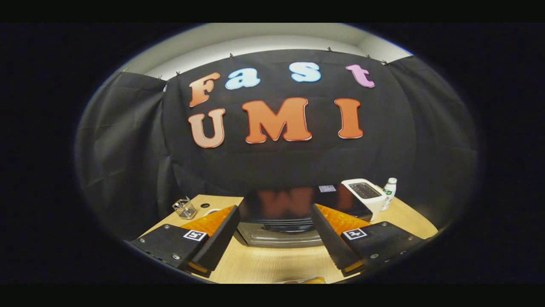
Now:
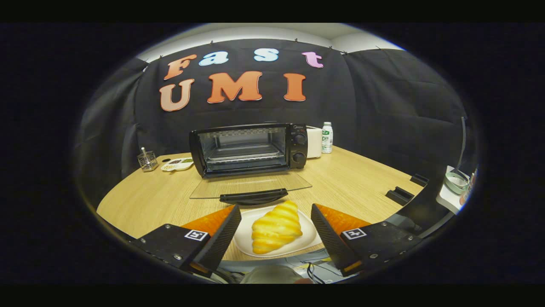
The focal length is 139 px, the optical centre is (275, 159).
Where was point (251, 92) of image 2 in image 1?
[298, 129]
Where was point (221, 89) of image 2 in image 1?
[260, 124]
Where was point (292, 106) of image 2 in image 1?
[347, 145]
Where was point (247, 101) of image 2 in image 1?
[294, 141]
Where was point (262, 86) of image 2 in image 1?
[311, 120]
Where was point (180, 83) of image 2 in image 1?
[210, 114]
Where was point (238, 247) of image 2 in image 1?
out of view
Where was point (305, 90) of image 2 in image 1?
[361, 122]
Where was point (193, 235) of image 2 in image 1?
on the gripper
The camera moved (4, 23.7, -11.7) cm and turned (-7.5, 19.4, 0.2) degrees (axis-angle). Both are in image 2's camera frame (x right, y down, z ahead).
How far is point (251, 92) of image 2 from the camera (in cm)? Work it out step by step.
Same point in image 1: (298, 129)
Lens distortion: too large to triangulate
Depth by eye ≈ 87.2 cm
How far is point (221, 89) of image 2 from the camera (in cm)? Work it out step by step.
Same point in image 1: (260, 124)
Lens distortion: too large to triangulate
Depth by eye ≈ 82.3 cm
